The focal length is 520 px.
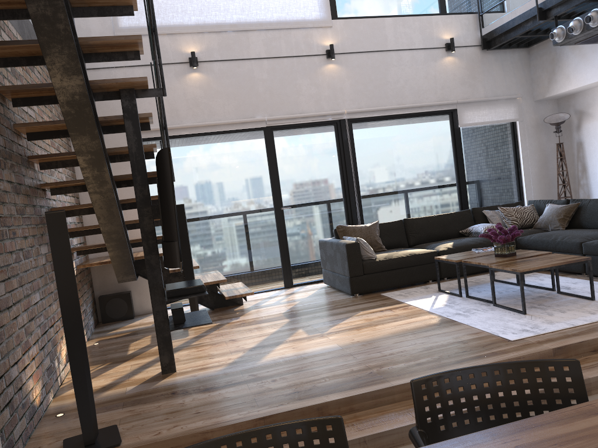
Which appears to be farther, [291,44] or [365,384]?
[291,44]

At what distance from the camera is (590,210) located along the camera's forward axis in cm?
571

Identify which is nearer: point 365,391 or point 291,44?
point 365,391

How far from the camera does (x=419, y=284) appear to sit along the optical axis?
5.68 meters

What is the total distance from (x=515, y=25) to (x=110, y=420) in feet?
20.8

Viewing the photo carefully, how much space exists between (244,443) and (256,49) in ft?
19.0

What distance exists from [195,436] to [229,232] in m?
3.90

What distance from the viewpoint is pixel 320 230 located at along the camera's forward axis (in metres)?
6.69

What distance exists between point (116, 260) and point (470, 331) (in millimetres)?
3119

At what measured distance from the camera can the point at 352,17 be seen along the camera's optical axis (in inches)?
263

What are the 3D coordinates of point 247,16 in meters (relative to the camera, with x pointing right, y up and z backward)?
(-0.62, 2.61, -6.28)

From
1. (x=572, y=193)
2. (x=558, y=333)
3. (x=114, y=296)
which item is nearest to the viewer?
(x=558, y=333)

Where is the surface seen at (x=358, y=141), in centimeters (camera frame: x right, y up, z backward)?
(78, 119, -679)

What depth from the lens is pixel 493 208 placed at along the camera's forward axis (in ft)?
22.0

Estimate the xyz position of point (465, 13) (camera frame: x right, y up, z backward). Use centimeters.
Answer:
(229, 300, -710)

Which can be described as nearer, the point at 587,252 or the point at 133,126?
the point at 133,126

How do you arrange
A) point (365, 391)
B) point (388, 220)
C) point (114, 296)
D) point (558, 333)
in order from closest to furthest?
point (365, 391)
point (558, 333)
point (114, 296)
point (388, 220)

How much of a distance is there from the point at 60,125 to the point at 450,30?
542cm

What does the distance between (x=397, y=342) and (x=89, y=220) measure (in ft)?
12.8

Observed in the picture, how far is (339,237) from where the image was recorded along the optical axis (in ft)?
20.2

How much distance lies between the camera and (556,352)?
10.4 ft

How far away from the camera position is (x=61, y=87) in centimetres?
305

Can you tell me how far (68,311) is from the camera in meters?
2.55
